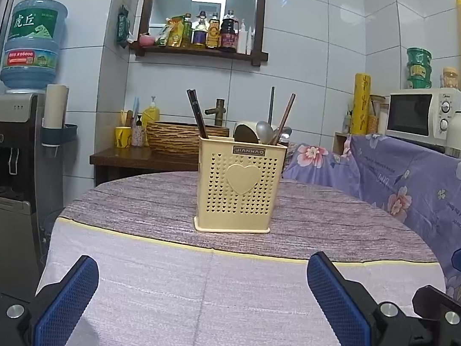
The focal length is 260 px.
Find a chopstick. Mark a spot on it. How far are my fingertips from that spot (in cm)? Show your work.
Where the fingertips would meet: at (202, 249), depth ≈ 13.1 cm
Chopstick: at (193, 104), depth ≈ 40.0 cm
Forward = object depth - fingertip depth = 40.0 - 13.1 = 26.9 cm
Right of the fingertips ≈ -1.4 cm
Down from the fingertips ≈ -15.6 cm
Straight-line distance = √(forward² + right² + down²) = √(26.9² + (-1.4)² + (-15.6)²) = 31.1 cm
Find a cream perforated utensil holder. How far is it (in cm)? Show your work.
Pixel: (238, 178)
Opposite edges: (197, 182), (277, 190)
Span in the image = √((277 - 197)² + (190 - 182)²) = 80 px
Real span ≈ 13.5 cm
Distance from the camera = focal length × real span / span in the image = 260 × 13.5 / 80 = 43.9 cm
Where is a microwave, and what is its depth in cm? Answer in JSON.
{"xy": [420, 115], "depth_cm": 81.1}
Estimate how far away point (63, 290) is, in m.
0.08
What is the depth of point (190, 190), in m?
0.66
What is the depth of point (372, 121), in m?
1.20
